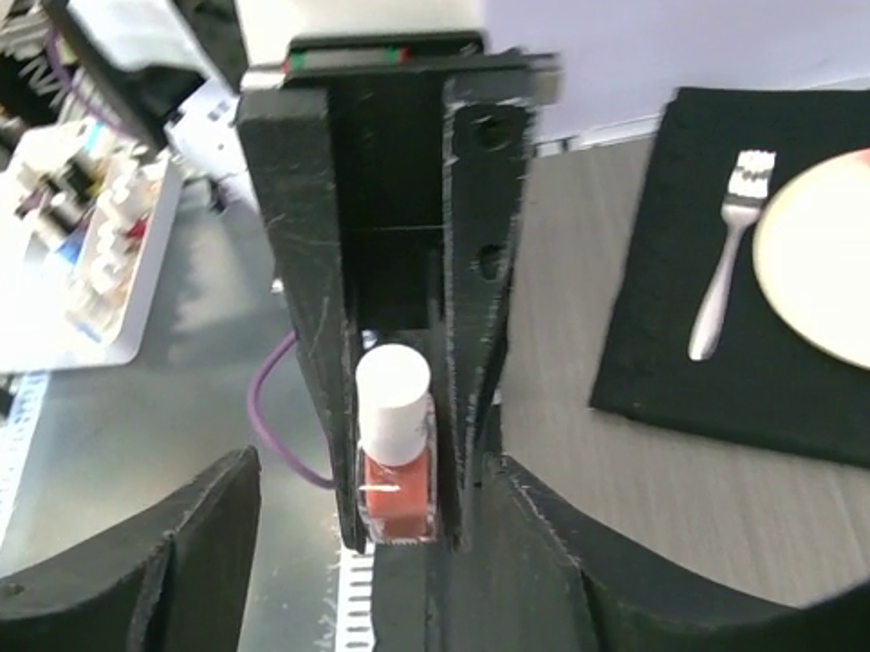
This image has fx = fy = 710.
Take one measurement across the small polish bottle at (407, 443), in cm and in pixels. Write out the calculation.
Physical size ≈ 1.8 cm
Endpoints: (360, 445), (434, 443)
Apparent size = sqrt((434 - 360)^2 + (445 - 443)^2) = 74 px
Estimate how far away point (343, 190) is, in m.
0.192
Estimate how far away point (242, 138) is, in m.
0.164
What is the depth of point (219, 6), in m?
0.292
